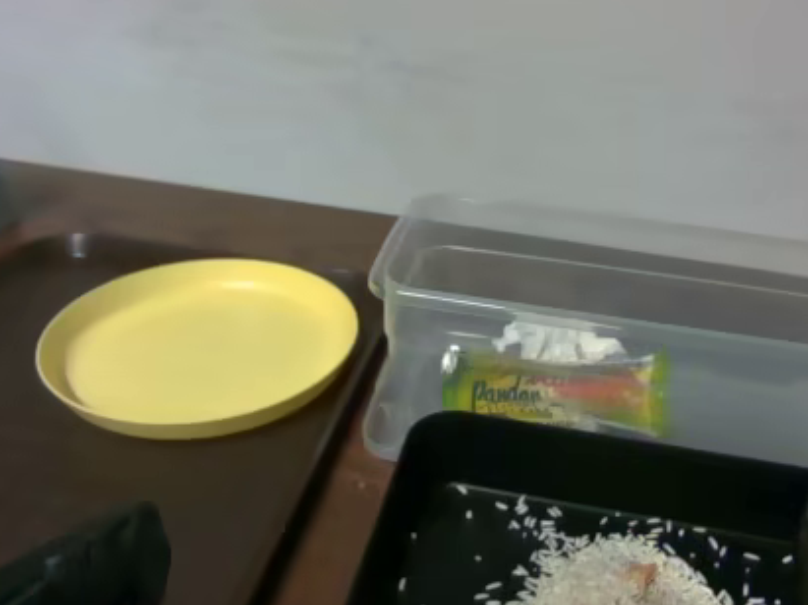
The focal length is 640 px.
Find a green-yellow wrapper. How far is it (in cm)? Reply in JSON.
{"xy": [606, 395], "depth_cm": 36.0}
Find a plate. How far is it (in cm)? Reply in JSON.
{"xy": [205, 342], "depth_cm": 40.5}
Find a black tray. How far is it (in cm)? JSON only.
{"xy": [637, 480], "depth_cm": 30.4}
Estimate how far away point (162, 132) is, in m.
0.627
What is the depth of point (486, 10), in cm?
52.0
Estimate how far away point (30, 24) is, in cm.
59.7
